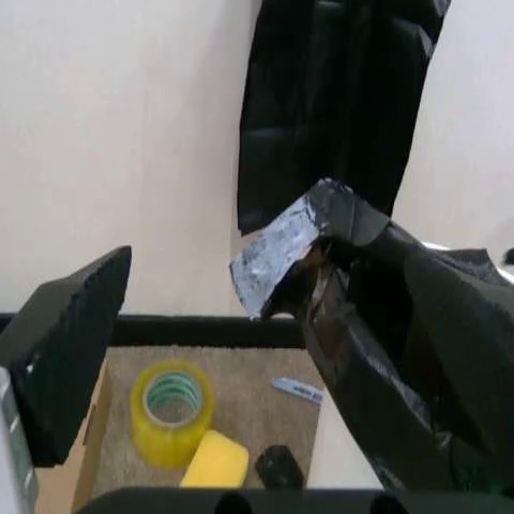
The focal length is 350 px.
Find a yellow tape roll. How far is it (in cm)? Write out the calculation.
Pixel: (167, 441)
Edge pixels: (131, 413), (212, 413)
Apparent span = 212 − 131 = 81 px
Actual span ≈ 11.6 cm
Depth = focal length × actual span ÷ apparent span = 350 × 11.6 ÷ 81 = 50.1 cm
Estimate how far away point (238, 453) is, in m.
0.481
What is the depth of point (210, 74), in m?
0.488
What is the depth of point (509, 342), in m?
0.082
